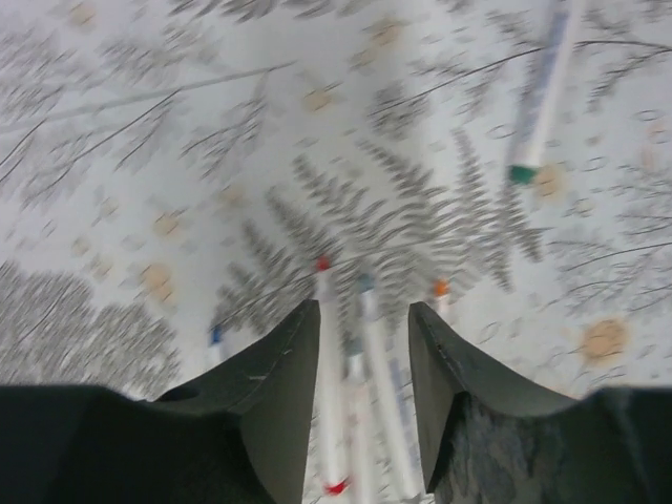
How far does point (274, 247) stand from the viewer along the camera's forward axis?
20.9cm

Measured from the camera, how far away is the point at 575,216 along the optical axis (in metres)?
0.20

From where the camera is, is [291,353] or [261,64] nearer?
[291,353]

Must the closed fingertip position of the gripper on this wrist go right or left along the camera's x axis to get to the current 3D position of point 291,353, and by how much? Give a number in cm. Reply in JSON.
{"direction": "left", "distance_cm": 1.9}

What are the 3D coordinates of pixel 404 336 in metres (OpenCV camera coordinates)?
(0.032, 0.039, 0.205)

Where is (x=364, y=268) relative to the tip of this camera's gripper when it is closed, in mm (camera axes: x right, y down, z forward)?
(4, -13, 59)

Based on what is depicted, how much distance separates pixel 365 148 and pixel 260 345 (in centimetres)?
12.2

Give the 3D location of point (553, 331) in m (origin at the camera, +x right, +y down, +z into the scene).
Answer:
(0.102, 0.037, 0.206)

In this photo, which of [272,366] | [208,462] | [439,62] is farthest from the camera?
[439,62]

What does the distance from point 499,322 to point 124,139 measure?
189mm

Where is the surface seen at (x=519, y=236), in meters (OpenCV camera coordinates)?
(0.084, -0.007, 0.202)

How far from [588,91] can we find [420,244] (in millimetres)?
100

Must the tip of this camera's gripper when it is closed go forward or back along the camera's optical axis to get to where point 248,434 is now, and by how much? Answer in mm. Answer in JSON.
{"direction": "back", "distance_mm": 85}

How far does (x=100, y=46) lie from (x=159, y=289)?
0.359 feet

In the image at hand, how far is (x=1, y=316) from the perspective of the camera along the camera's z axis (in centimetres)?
22.0

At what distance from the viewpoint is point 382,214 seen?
205mm

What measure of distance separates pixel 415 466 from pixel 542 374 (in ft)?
0.24

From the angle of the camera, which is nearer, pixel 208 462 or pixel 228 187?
pixel 208 462

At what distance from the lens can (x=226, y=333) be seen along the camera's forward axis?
0.21 metres

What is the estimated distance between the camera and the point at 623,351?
0.20 meters

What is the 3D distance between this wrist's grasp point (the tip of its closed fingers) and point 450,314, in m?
0.07

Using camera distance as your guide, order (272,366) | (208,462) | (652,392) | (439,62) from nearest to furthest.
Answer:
1. (652,392)
2. (208,462)
3. (272,366)
4. (439,62)

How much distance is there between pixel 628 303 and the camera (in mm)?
202

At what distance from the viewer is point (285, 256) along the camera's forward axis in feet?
0.69

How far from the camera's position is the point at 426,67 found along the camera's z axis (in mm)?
197

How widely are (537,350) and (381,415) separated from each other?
79 millimetres

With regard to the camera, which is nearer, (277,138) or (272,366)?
(272,366)
